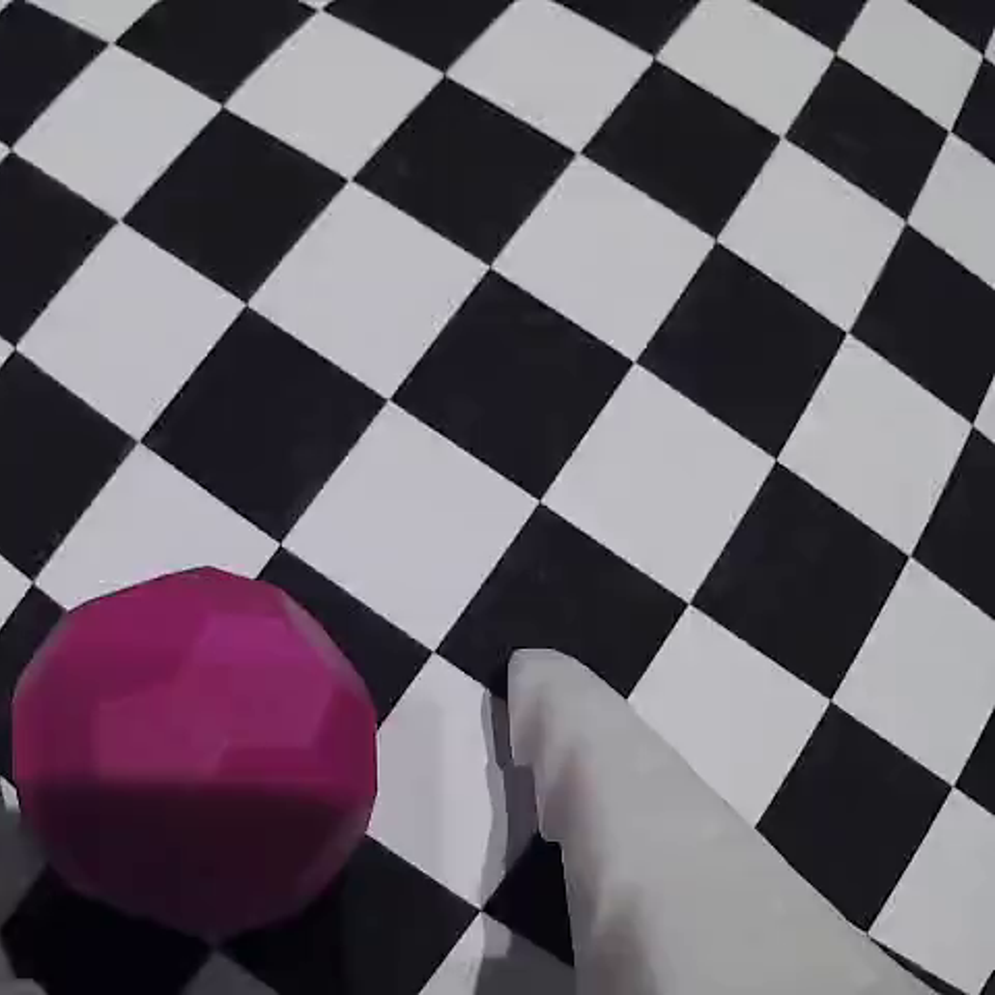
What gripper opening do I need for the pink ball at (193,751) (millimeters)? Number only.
33

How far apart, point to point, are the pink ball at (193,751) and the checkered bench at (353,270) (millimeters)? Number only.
65

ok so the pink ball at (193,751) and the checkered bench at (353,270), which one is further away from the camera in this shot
checkered bench

